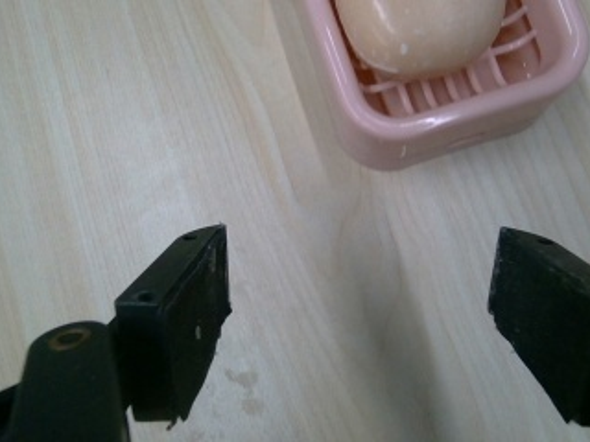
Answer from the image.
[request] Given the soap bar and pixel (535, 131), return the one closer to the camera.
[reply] Of the soap bar and pixel (535, 131), the shallower in depth is the soap bar.
